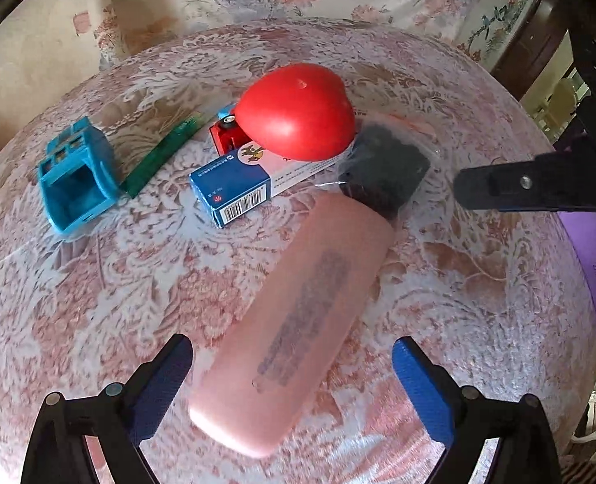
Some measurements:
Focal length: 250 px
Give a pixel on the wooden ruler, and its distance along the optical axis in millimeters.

I can't tell, because I don't see any wooden ruler.

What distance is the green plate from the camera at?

This photo doesn't show any green plate.

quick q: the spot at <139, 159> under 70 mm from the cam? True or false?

False

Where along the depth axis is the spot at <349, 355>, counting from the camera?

That's 127 mm.

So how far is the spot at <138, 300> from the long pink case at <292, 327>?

Roughly 97 mm in a straight line.

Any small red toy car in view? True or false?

True

